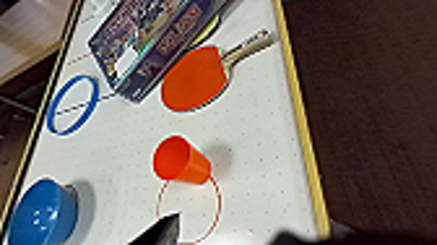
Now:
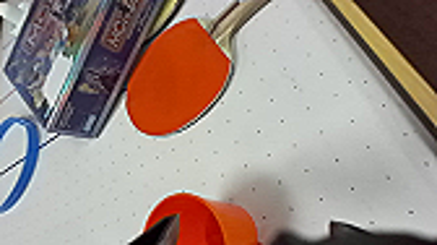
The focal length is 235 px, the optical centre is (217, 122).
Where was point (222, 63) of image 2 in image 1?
[221, 79]
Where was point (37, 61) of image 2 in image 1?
[114, 45]
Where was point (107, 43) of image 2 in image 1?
[160, 48]
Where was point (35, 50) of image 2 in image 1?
[113, 37]
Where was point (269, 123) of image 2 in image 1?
[235, 119]
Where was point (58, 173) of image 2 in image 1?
[107, 119]
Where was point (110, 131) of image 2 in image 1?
[147, 101]
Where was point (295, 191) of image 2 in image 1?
[235, 156]
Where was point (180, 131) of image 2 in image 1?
[188, 112]
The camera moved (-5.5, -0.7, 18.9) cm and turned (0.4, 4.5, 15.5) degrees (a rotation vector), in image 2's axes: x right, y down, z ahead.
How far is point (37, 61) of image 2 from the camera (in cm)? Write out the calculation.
Same point in image 1: (114, 45)
Lens distortion: small
With the camera's turn undone = (114, 45) rotated by (-0.4, -4.5, -15.5) degrees = (74, 78)
Parallax in x = 74 - 37 = 37 px
Pixels from centre = 74 - 217 = -143 px
Depth = (focal length · move right - pixels from centre · move ahead) / parallax = (235 · (-5.5) - (-143) · 18.9) / 37 = (-1292.5 - (-2702.7)) / 37 = 1410.2 / 37 = 38.1 cm
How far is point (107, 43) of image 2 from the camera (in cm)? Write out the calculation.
Same point in image 1: (160, 48)
Lens distortion: small
With the camera's turn undone = (160, 48) rotated by (-0.4, -4.5, -15.5) degrees = (122, 69)
Parallax in y = 69 - 43 = 26 px
Pixels from centre = 69 - 122 = -53 px
Depth = (focal length · move down - pixels from centre · move ahead) / parallax = (235 · (-0.7) - (-53) · 18.9) / 26 = (-164.5 - (-1001.7)) / 26 = 837.2 / 26 = 32.2 cm
